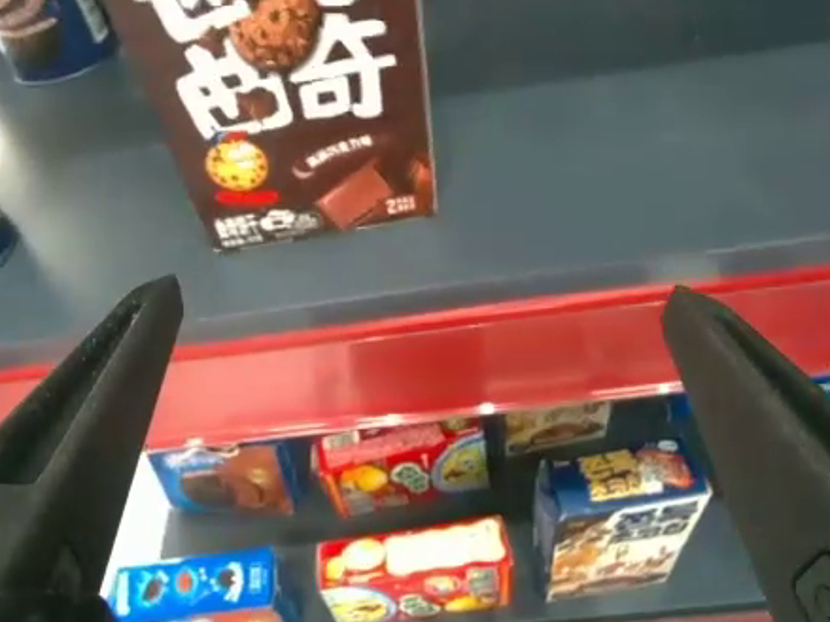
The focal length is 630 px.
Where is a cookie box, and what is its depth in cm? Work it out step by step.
Location: (420, 573)
Edges: (321, 588), (511, 559)
Span in pixels = √((511 - 321)² + (588 - 559)²) = 192 px
Real span ≈ 15.1 cm
Depth = focal length · real span / span in pixels = 630 · 15.1 / 192 = 49.5 cm
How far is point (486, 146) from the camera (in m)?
0.285
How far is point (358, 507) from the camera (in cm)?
59.1
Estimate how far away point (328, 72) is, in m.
0.205
